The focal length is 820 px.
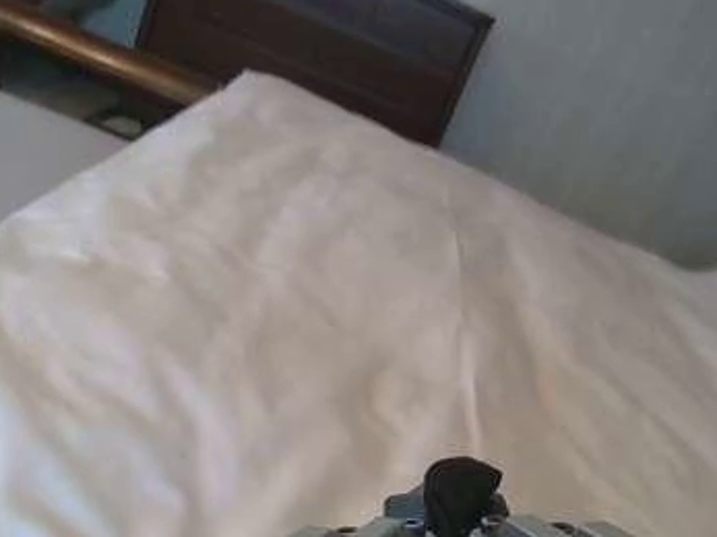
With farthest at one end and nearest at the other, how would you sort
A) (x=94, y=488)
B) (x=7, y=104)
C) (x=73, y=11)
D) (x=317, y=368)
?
(x=73, y=11) → (x=7, y=104) → (x=317, y=368) → (x=94, y=488)

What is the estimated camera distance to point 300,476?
1.616 feet

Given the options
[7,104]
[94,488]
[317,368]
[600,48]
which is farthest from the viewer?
[600,48]

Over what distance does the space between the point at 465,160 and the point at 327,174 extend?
2.482m

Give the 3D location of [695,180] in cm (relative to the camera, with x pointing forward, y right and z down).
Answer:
(351.5, 147.0, -38.2)

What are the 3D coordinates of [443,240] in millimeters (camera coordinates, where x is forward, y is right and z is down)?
(1023, 107, -34)

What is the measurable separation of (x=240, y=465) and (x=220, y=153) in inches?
24.70

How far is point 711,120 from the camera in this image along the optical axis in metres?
3.428

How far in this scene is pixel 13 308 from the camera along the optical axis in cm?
54.0

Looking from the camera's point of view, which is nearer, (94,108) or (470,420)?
(470,420)

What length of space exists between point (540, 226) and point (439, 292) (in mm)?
551

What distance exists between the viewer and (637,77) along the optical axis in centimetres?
338.4

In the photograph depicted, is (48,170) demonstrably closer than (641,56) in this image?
Yes

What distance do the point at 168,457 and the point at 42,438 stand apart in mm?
69

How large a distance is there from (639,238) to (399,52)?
1.440 metres

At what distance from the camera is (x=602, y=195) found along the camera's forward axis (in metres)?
3.554

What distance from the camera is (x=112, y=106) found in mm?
3076

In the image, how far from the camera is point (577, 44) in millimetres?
3350

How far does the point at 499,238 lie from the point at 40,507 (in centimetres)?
87.0

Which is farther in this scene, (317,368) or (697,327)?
(697,327)

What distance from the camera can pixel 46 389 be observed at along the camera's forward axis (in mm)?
472

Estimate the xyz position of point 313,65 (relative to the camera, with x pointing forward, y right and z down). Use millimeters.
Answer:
(2971, -157, -723)

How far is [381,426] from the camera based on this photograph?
22.92 inches
